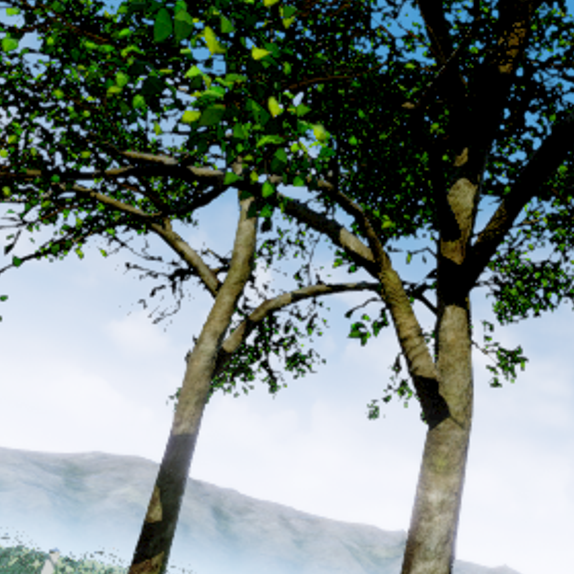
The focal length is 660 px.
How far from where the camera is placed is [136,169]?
12435 millimetres

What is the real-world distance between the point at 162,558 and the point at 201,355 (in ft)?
21.0

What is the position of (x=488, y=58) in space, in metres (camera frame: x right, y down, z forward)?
(2.58, -2.85, 7.97)

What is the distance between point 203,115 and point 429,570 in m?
6.16

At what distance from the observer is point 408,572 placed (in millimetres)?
7728

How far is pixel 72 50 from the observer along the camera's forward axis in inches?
311

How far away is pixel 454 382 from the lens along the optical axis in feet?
28.8

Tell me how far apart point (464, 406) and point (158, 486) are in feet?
49.6

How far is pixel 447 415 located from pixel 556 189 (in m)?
9.58

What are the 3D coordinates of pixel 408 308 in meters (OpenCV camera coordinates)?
(1.88, 0.33, 9.53)

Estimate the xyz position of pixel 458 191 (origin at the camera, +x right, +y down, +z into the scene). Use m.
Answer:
(2.84, -1.53, 10.30)

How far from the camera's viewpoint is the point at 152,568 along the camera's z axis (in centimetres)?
2088

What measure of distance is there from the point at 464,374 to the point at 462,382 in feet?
0.45

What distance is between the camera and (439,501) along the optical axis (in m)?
8.04

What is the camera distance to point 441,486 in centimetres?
813

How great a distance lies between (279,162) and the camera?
467 cm

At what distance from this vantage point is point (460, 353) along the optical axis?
29.6ft
